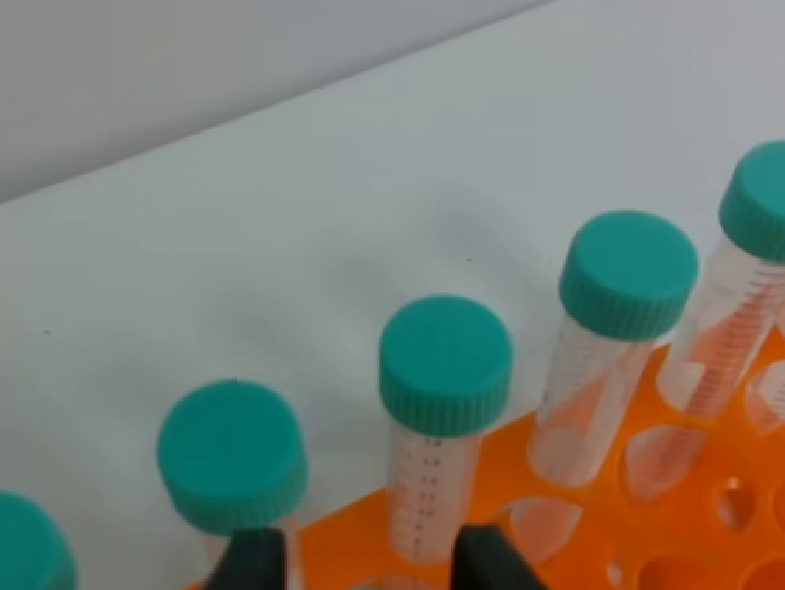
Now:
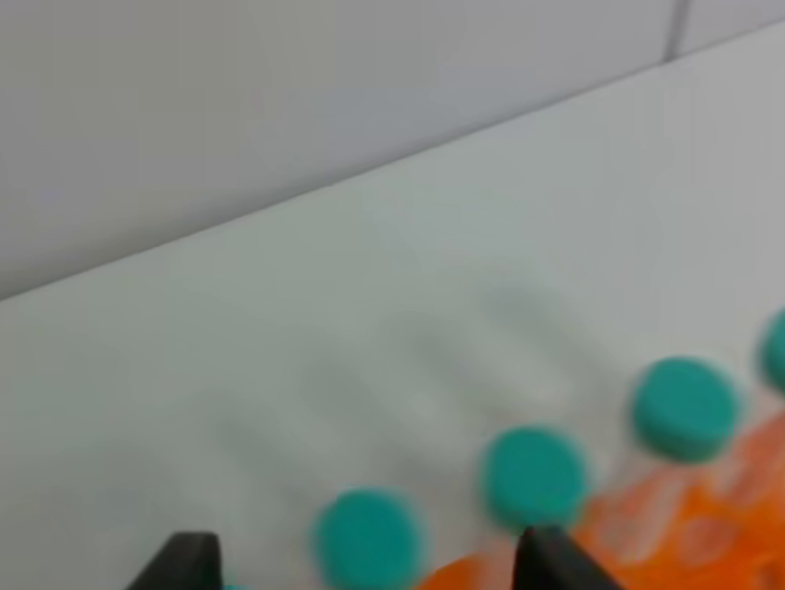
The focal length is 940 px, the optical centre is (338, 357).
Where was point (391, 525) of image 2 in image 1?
[250, 415]
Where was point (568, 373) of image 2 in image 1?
[502, 289]
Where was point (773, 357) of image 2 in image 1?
[735, 203]
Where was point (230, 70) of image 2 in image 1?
out of view
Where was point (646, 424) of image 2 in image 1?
[582, 292]
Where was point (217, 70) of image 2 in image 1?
out of view
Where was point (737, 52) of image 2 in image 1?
out of view
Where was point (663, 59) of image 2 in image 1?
out of view
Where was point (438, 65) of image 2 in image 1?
out of view
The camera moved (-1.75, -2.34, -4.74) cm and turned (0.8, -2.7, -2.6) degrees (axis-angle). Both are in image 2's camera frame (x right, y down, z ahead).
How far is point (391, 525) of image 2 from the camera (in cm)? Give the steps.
Same point in image 1: (250, 415)
Lens distortion: small
Without the rotation = (250, 415) rotated by (-0.8, 2.7, 2.6) degrees = (292, 425)
Disparity in y = 425 - 525 = -100 px
Pixels from centre = 425 - 357 = 68 px
Depth = (focal length * move down - pixels from centre * move ahead) / disparity = (940 * (-2.34) - 68 * (-4.74)) / (-100) = (-2199.6 - (-322.32)) / (-100) = -1877.28 / (-100) = 18.8 cm
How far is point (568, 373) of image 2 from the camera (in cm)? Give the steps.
Same point in image 1: (502, 289)
Lens distortion: small
Without the rotation = (502, 289) rotated by (-0.8, 2.7, 2.6) degrees = (551, 310)
Disparity in y = 310 - 373 = -63 px
Pixels from centre = 310 - 357 = -47 px
Depth = (focal length * move down - pixels from centre * move ahead) / disparity = (940 * (-2.34) - (-47) * (-4.74)) / (-63) = (-2199.6 - 222.78) / (-63) = -2422.38 / (-63) = 38.5 cm
